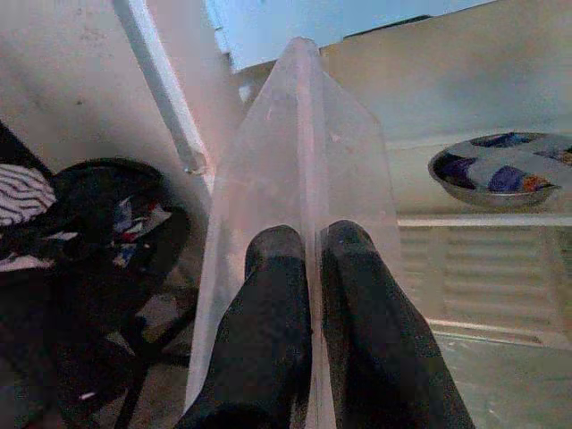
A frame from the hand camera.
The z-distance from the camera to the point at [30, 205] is 817 millimeters.
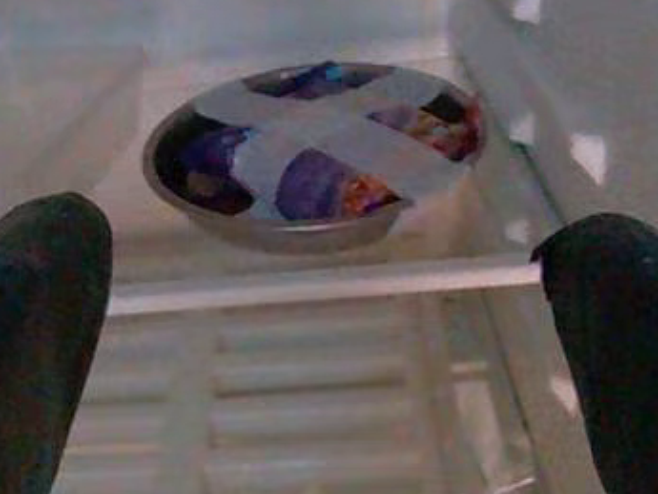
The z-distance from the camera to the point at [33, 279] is 76 millimeters.
